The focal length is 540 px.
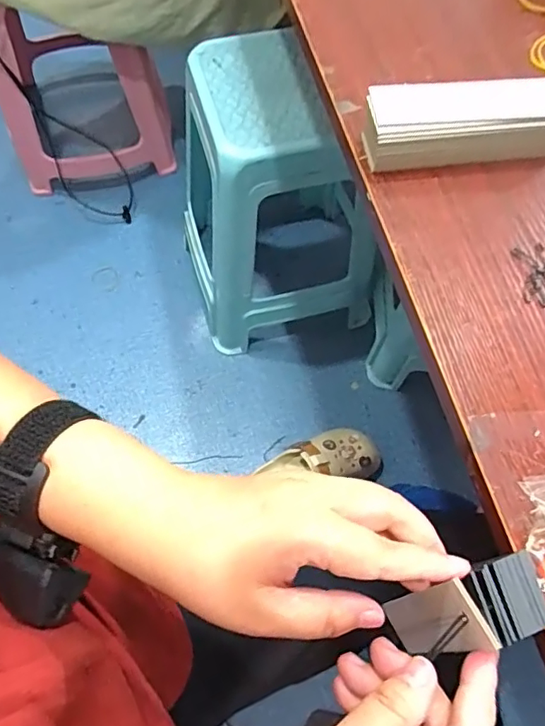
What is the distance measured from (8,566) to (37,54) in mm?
1531

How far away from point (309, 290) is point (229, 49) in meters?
0.393

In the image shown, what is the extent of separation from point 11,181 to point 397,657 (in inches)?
52.99

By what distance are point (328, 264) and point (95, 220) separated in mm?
537

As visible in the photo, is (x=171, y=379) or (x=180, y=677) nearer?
(x=180, y=677)

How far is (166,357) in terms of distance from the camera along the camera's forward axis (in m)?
1.116

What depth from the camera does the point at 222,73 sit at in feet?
2.643

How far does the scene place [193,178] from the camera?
104.9 centimetres

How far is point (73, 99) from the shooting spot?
1.466m

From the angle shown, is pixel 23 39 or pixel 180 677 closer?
pixel 180 677

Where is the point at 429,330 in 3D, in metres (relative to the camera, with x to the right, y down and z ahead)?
(0.087, -0.017, 0.301)

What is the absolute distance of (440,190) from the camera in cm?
35.2

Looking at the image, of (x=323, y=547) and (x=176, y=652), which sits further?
(x=176, y=652)

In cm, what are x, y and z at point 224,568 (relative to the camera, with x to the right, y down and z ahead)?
(-2.0, 8.6, 22.2)

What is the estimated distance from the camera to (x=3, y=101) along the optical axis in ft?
3.664

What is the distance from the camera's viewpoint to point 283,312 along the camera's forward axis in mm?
1027

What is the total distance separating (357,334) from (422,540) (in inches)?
35.83

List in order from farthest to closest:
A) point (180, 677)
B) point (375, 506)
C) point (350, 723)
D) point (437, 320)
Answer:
point (180, 677) > point (437, 320) > point (375, 506) > point (350, 723)

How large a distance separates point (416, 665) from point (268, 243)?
1.124 meters

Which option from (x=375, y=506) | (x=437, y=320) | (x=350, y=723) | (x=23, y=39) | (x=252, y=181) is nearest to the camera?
(x=350, y=723)

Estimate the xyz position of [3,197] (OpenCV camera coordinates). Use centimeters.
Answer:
(-61.2, -37.5, 127.5)

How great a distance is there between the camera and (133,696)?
0.992 feet

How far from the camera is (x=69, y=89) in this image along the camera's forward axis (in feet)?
4.923
